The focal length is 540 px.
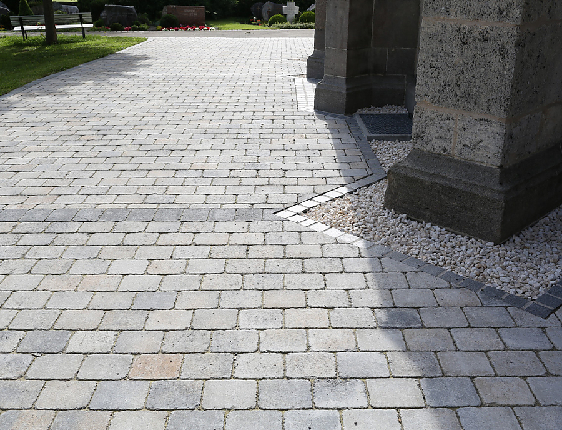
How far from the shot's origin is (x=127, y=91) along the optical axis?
11805 millimetres

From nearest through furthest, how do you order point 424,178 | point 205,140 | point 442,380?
1. point 442,380
2. point 424,178
3. point 205,140

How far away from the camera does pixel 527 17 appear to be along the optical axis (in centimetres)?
425

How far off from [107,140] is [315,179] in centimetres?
359

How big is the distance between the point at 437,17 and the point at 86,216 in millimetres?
3908

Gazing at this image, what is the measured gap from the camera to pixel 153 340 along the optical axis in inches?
142

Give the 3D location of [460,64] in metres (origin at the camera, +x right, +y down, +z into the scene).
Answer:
(1.57, -1.31, 4.68)

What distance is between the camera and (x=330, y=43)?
966 centimetres

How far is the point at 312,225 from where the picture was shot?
17.5ft

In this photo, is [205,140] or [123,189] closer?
[123,189]

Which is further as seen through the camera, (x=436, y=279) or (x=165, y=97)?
(x=165, y=97)

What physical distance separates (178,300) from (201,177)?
9.16ft

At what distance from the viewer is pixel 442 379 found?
3.21m

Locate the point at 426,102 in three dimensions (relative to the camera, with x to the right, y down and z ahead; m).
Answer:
(1.37, -1.06, 5.03)

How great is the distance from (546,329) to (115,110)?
857cm

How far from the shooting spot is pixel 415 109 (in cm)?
517

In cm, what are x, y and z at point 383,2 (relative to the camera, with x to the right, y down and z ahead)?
(180, -372, 938)

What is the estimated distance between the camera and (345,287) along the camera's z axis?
13.8ft

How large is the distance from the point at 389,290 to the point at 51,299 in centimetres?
260

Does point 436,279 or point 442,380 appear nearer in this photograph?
point 442,380

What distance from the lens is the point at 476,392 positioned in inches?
122

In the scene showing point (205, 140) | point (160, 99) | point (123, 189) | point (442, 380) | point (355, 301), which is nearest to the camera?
point (442, 380)

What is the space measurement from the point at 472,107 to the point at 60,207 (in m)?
4.28
